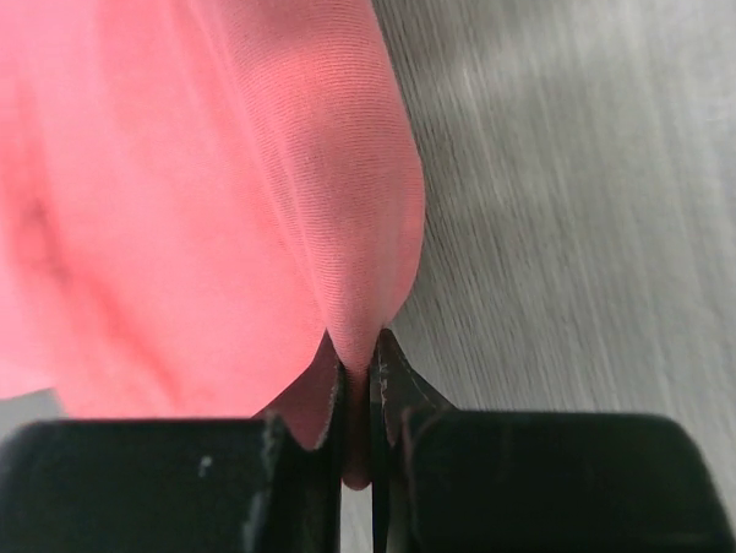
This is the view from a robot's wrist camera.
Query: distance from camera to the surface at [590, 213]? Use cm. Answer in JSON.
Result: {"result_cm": 15.5}
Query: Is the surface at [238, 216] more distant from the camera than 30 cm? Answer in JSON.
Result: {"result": false}
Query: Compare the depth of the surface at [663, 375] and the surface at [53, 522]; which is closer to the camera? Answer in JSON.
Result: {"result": "surface at [53, 522]"}
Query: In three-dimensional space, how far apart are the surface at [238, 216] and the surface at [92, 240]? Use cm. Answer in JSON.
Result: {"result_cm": 10.6}
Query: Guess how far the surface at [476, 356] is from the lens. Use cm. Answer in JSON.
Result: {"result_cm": 18.6}
